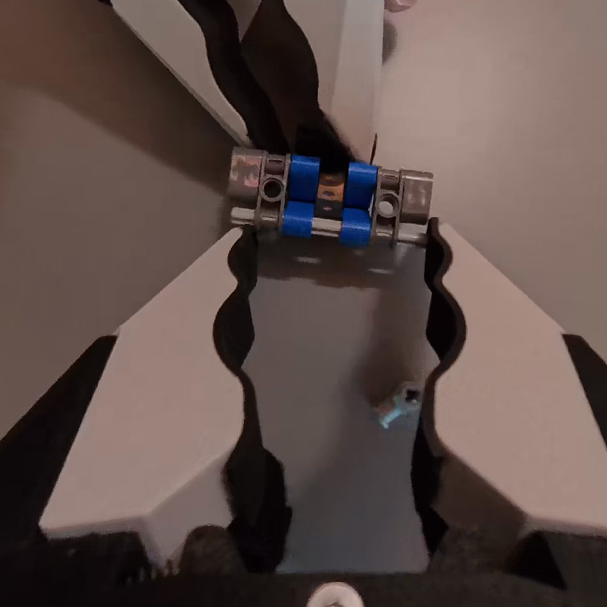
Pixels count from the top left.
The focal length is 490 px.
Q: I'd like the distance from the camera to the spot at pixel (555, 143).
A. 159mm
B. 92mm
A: A
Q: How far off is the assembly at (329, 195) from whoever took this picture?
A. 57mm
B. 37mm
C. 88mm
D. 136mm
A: D
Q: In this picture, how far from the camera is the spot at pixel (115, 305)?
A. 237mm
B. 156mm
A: B
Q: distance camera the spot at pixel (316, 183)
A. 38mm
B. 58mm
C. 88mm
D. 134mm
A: D
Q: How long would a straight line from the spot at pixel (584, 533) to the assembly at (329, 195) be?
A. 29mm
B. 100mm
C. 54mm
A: B
